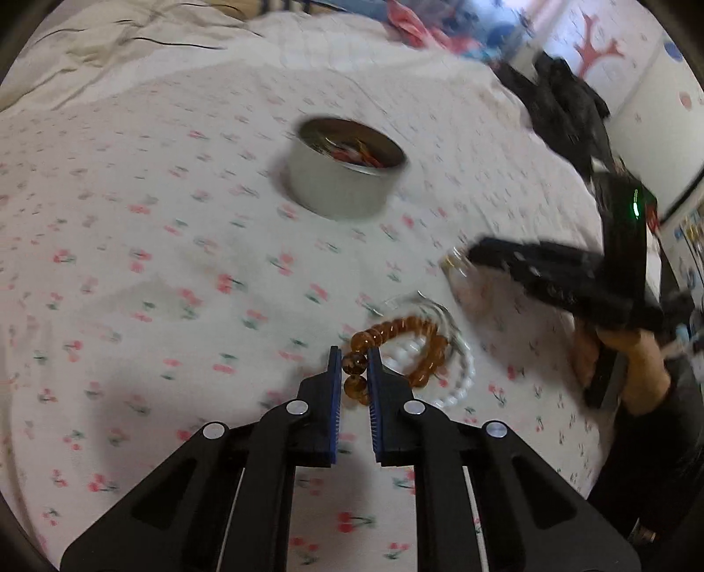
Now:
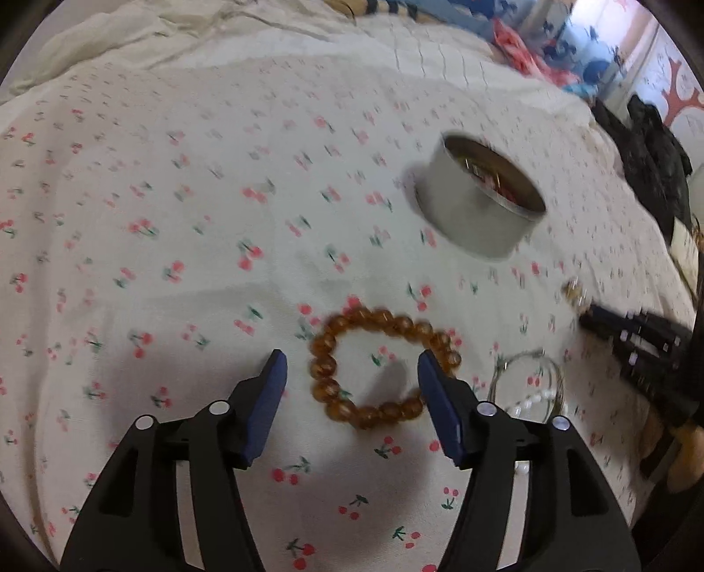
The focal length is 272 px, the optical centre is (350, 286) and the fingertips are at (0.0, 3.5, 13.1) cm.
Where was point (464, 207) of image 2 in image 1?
[321, 180]
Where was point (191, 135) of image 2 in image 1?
[92, 168]
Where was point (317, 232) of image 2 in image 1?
[191, 229]
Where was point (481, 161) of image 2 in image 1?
[344, 135]
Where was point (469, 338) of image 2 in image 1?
[333, 291]
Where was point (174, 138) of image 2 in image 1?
[79, 174]
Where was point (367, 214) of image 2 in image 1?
[234, 204]
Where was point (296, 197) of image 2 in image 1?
[174, 204]
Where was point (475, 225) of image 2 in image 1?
[333, 193]
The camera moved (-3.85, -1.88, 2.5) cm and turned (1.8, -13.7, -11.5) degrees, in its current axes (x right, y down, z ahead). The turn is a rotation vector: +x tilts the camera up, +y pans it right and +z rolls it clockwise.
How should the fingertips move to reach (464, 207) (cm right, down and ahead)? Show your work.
Match in image 1: (321, 180)
Lens distortion: too large to triangulate
Depth by eye ≈ 16.0 cm
Right of the camera ≈ 7.4 cm
Down from the camera ≈ -5.2 cm
From the fingertips = (right, down, depth) - fingertips = (7.4, -5.2, 16.0) - (0.0, 3.5, 13.1) = (7.4, -8.7, 2.9) cm
Would the fingertips close on that exact spot? no
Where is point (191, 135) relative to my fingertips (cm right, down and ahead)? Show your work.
Match in image 1: (92, 168)
Lens distortion: too large to triangulate
Depth by eye ≈ 16.1 cm
Right of the camera ≈ -12.4 cm
Down from the camera ≈ -11.8 cm
From the fingertips = (right, down, depth) - fingertips = (-12.4, -11.8, 16.1) - (0.0, 3.5, 13.1) = (-12.4, -15.3, 3.0) cm
Would the fingertips close on that exact spot? no
